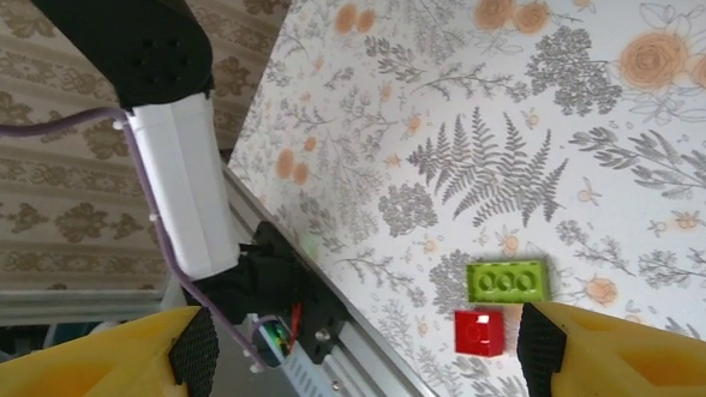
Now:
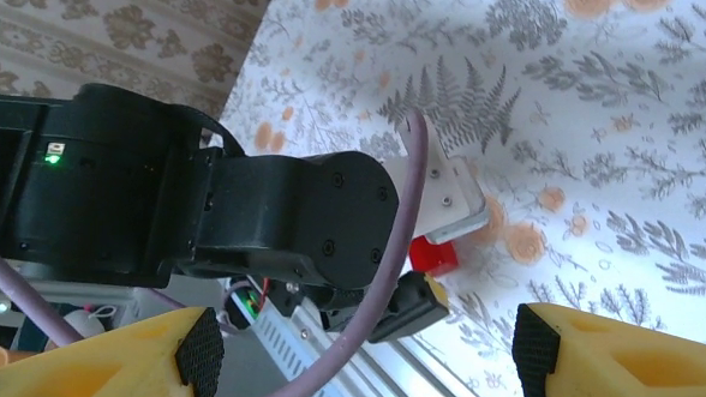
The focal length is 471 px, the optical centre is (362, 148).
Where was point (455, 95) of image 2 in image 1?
[493, 155]
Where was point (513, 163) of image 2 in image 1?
[558, 244]
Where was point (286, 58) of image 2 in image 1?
[306, 81]
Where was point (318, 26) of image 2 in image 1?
[340, 51]
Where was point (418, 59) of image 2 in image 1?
[451, 106]
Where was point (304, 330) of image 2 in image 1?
[336, 382]
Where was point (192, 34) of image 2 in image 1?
hidden
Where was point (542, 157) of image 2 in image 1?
[591, 243]
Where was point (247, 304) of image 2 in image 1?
[276, 341]
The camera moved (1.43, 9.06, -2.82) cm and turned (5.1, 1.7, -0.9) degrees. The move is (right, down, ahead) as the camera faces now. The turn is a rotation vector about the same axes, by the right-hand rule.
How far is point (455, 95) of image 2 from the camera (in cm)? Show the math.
Same point in image 1: (493, 155)
Lens distortion: small
Corrected for the turn = (493, 155) rotated by (-5.1, -1.7, 0.9) degrees = (478, 199)
Shift in y = 199 − 95 = 104 px
Pixels from centre = 199 − 148 = 51 px
Depth = (focal length × move down − pixels from centre × move ahead) ÷ shift = (471 × 9.06 − 51 × (-2.82)) ÷ 104 = (4267.26 − (-143.82)) ÷ 104 = 4411.08 ÷ 104 = 42.4 cm
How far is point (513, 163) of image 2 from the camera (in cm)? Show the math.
Same point in image 1: (558, 244)
Lens distortion: small
Corrected for the turn = (558, 244) rotated by (-5.1, -1.7, 0.9) degrees = (544, 290)
Shift in y = 290 − 163 = 127 px
Pixels from centre = 290 − 148 = 142 px
Depth = (focal length × move down − pixels from centre × move ahead) ÷ shift = (471 × 9.06 − 142 × (-2.82)) ÷ 127 = (4267.26 − (-400.44)) ÷ 127 = 4667.7 ÷ 127 = 36.8 cm
